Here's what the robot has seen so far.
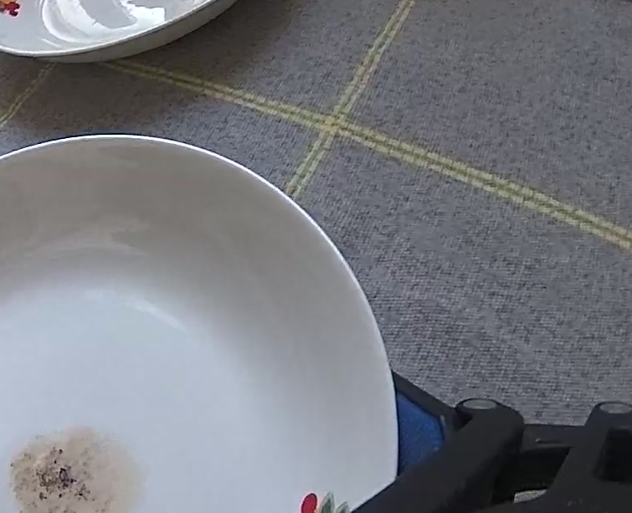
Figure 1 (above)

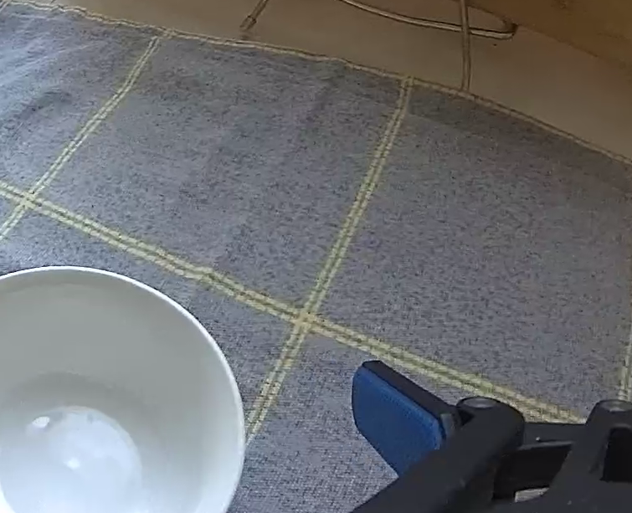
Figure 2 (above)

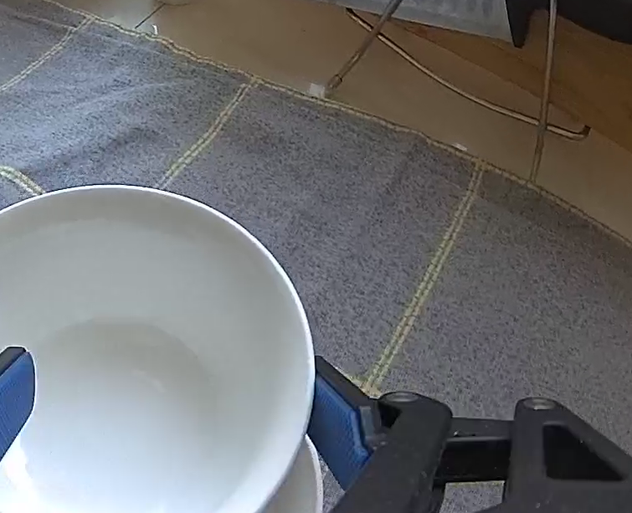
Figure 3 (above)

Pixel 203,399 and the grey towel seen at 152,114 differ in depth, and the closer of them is pixel 203,399.
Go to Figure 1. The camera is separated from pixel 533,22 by 9.8 inches.
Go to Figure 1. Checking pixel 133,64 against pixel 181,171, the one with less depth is pixel 181,171.
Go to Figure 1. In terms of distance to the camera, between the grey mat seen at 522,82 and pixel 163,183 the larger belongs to the grey mat seen at 522,82.
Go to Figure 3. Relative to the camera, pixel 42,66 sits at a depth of 15.3 inches.
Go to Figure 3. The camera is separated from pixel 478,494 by 9.6 inches.
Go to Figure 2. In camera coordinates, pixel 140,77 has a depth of 13.4 inches.
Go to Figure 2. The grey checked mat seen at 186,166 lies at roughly 12.0 inches from the camera.
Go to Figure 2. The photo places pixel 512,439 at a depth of 3.4 inches.
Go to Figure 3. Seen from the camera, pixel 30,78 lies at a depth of 14.9 inches.
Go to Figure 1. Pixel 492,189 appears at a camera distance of 8.3 inches.
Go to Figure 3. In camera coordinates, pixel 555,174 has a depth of 14.6 inches.
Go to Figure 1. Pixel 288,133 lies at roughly 9.2 inches from the camera.
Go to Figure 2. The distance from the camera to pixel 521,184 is 12.2 inches.
